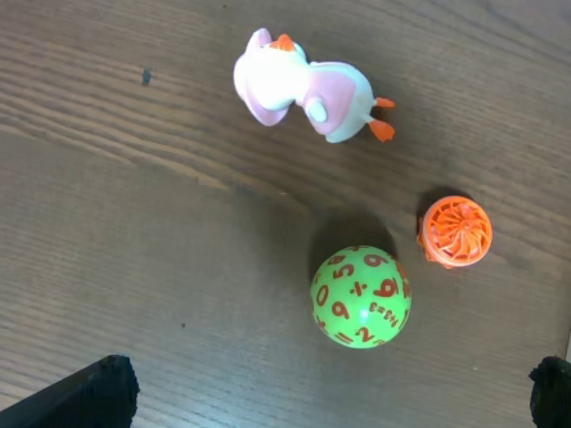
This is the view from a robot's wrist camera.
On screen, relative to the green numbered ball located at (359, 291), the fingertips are lower.
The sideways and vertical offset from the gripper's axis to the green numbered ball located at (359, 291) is 0.02m to the right and 0.07m down.
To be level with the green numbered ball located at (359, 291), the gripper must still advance 0.13m.
